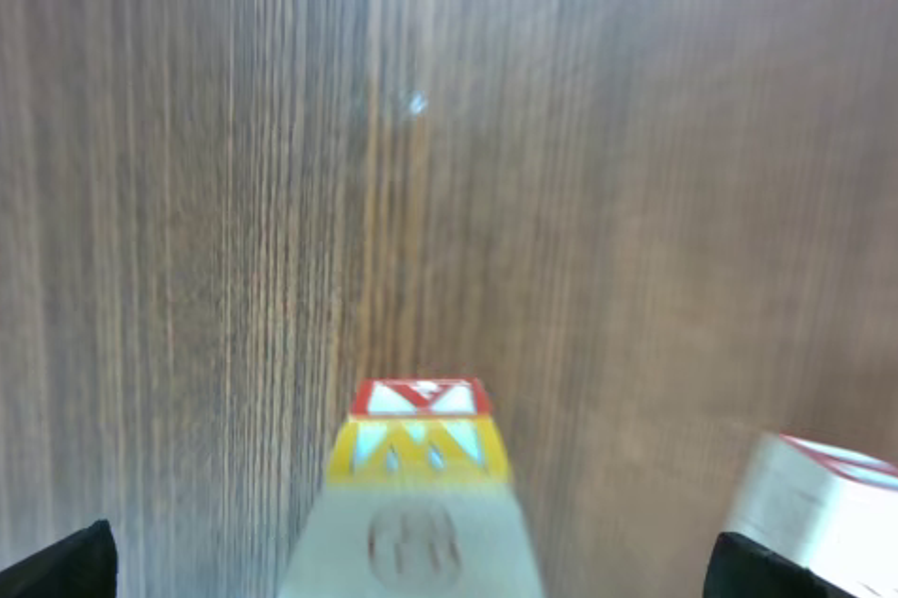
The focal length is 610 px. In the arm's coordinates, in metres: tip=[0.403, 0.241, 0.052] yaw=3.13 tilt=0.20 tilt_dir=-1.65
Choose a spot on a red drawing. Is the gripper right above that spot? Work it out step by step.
Red drawing: pixel (389, 397)
Where the gripper would land: (408, 417)
Gap right in the picture: about -0.004 m
Gap up in the picture: about 0.012 m
Picture right, in the arm's axes = (cos(yaw), sin(yaw)) = (cos(3.13), sin(3.13)) = (-1.000, 0.012)
Picture up, in the arm's axes = (-sin(yaw), cos(yaw)) = (-0.012, -1.000)
Move = gap right * picture right + gap up * picture up = -0.004 * (-1.000, 0.012) + 0.012 * (-0.012, -1.000) = (0.004, -0.012) m
New position = tip + move = (0.403, 0.241) + (0.004, -0.012) = (0.407, 0.229) m
Distance to move = sqrt(0.004^2 + (-0.012)^2) = 0.013 m
Lined up (within 0.02 m)? 0.013 < 0.02, so yes
